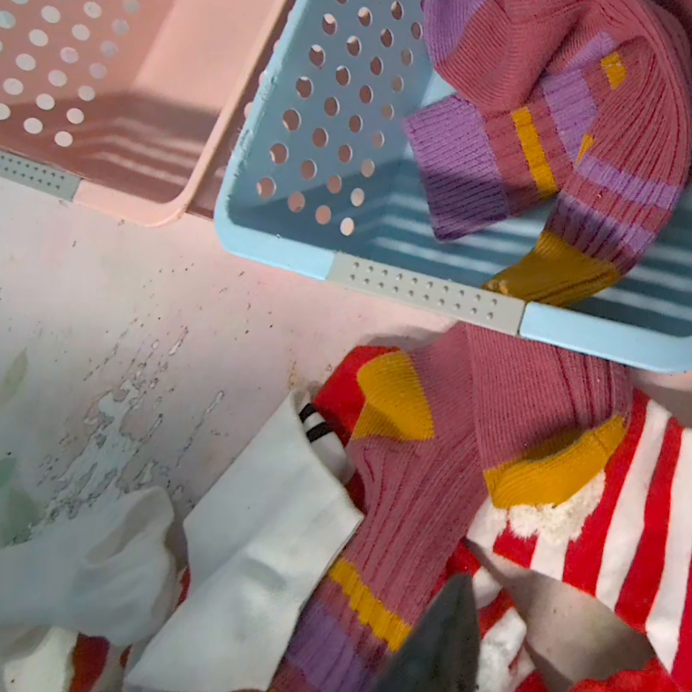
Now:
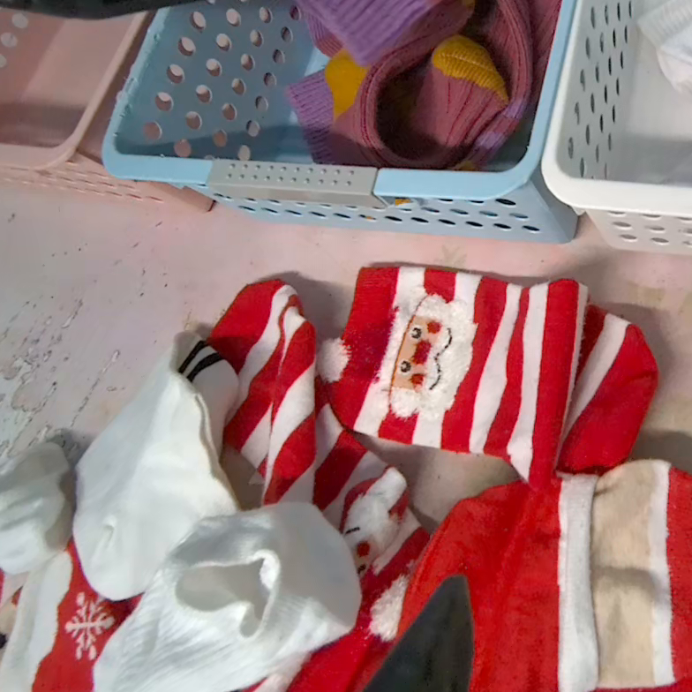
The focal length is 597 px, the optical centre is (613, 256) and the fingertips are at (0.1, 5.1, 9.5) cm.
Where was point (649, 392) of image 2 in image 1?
out of view
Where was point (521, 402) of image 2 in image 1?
[664, 570]
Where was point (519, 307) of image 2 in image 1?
[665, 442]
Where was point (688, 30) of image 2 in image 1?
out of view
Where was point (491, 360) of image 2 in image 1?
[625, 494]
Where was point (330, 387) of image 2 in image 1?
[443, 484]
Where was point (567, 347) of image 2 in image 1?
out of view
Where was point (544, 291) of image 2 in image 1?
out of view
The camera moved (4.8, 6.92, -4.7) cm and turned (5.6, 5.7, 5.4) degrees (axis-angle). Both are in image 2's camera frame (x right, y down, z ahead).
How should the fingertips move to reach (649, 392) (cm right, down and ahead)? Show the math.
In image 1: out of view, so can't triangulate
Depth ≈ 25.6 cm
Right of the camera ≈ 1.5 cm
Down from the camera ≈ 5.4 cm
Offset = (right, down, depth) - fingertips = (1.5, 5.4, 25.6) - (0.1, 5.1, 9.5) = (1.4, 0.3, 16.1) cm
Is that point where the fingertips would close? no
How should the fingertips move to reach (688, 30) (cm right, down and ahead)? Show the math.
In image 1: out of view, so can't triangulate
Depth ≈ 30.7 cm
Right of the camera ≈ 3.9 cm
Down from the camera ≈ -10.9 cm
Offset = (right, down, depth) - fingertips = (3.9, -10.9, 30.7) - (0.1, 5.1, 9.5) = (3.8, -16.0, 21.2) cm
Is that point where the fingertips would close? no
